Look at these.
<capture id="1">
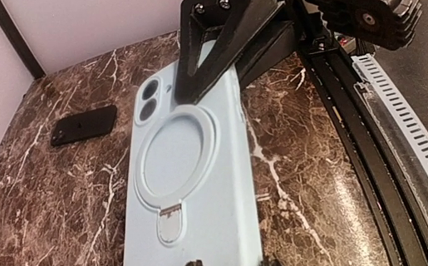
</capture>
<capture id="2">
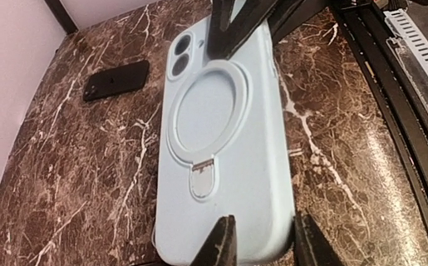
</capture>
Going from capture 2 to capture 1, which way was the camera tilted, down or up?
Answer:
up
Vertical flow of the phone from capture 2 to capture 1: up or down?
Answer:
down
